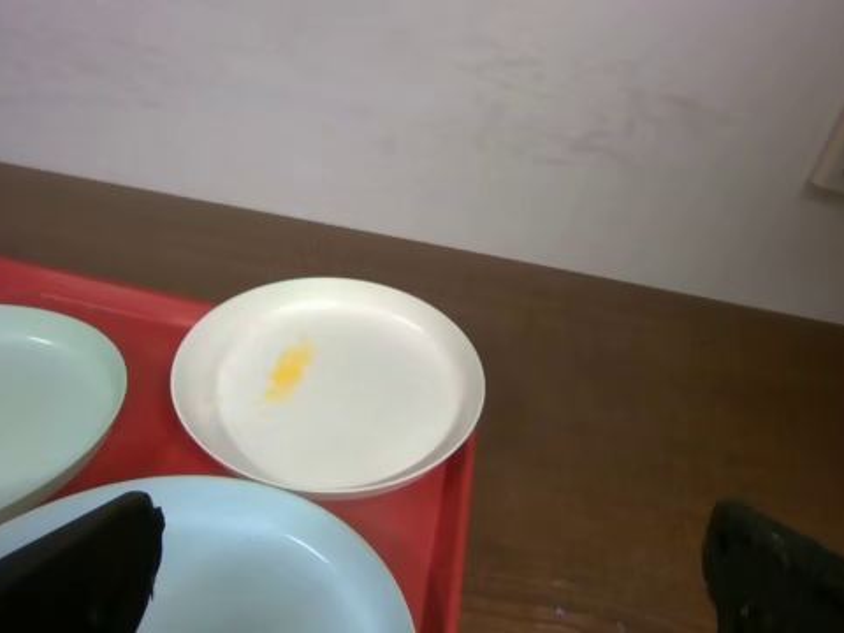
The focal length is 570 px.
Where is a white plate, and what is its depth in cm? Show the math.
Location: (331, 378)
Endpoints: (173, 387), (482, 387)
Size in the image = 482 − 173 = 309 px
Actual size ≈ 18.4 cm
Distance = focal length × actual size ÷ size in the image = 570 × 18.4 ÷ 309 = 33.9 cm
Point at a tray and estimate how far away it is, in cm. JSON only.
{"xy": [412, 519], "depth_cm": 29.6}
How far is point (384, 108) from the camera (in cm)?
56.1
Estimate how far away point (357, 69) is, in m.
0.55
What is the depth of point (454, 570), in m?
0.26
